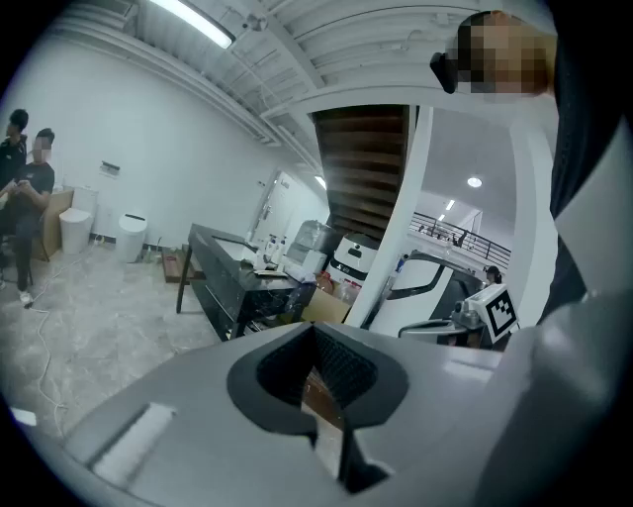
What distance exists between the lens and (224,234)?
3.878ft

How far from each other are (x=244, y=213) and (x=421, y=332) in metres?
3.455

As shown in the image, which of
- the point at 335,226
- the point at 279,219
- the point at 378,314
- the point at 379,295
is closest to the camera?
the point at 379,295

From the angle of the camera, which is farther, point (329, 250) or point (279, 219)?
point (279, 219)

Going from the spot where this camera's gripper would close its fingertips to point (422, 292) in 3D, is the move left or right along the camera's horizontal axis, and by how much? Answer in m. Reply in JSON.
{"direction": "right", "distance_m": 0.842}

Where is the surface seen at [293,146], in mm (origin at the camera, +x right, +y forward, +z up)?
(-412, 2554, 2065)

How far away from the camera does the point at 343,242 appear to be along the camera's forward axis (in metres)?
1.929

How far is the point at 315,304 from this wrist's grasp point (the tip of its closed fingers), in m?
1.080

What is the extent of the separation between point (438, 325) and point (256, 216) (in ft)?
11.857

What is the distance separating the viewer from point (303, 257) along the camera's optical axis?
7.359 ft

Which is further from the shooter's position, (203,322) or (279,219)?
(279,219)

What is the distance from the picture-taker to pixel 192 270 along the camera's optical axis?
64.36 inches

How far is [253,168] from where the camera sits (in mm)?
2792

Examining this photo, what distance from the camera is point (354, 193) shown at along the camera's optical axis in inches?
95.88

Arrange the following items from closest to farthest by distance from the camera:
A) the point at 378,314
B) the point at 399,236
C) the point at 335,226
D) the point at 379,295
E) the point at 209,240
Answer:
the point at 209,240, the point at 399,236, the point at 379,295, the point at 378,314, the point at 335,226

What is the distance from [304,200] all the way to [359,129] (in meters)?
2.905

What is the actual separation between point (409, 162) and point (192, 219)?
312.0cm

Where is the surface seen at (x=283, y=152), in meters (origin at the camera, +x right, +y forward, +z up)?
(-0.743, 3.162, 2.392)

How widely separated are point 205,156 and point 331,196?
2.413 metres

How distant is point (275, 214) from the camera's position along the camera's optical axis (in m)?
3.736

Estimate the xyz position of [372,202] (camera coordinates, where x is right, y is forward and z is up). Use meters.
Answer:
(1.022, 2.468, 0.867)

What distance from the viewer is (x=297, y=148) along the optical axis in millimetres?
2613

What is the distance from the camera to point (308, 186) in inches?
170.76

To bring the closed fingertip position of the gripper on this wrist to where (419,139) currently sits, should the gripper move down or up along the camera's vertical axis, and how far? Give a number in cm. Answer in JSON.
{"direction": "up", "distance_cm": 98.2}

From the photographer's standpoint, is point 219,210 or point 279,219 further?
point 279,219

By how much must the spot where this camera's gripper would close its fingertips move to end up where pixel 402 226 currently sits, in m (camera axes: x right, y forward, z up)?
(0.590, 0.818, 0.226)

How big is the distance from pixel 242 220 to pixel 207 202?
2.890 feet
